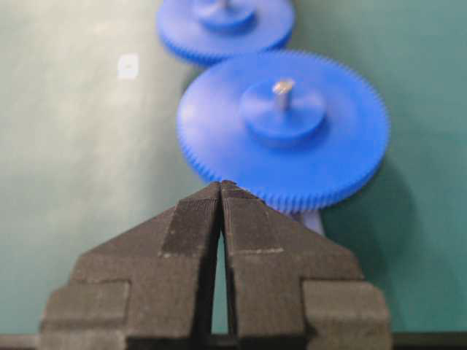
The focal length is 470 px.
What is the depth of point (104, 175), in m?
0.39
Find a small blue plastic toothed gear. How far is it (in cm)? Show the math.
Location: (206, 32)
Edge pixels: (158, 32), (290, 32)
Size in the image = 290 - 158 = 132 px
True size ~ 11.6 cm
Distance from the camera = focal length * true size / size in the image = 470 * 11.6 / 132 = 41.3 cm
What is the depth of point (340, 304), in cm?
7.7
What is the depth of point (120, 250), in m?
0.10
